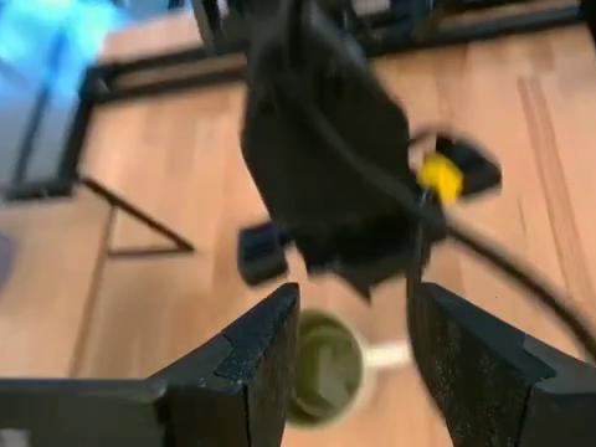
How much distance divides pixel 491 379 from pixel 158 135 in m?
0.610

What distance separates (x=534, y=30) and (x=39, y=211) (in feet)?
1.992

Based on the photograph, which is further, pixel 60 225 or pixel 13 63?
pixel 13 63

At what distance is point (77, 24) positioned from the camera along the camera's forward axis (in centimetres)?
230.6

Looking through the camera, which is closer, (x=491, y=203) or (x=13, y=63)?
(x=491, y=203)

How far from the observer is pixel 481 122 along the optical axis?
0.468 meters

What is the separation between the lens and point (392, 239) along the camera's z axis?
0.204 m

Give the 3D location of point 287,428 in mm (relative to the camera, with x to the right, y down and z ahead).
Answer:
(-10, 203, 394)

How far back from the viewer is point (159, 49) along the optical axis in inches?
26.48

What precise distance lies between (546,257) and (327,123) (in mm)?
348

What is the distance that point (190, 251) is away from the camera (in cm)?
50.8

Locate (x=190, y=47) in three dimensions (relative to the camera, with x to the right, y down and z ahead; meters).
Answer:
(-0.168, -0.276, 0.641)

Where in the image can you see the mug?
(323,365)

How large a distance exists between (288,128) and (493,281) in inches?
13.02

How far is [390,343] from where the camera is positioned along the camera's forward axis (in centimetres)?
39.9

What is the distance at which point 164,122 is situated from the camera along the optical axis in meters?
0.613

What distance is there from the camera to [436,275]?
41.2 cm
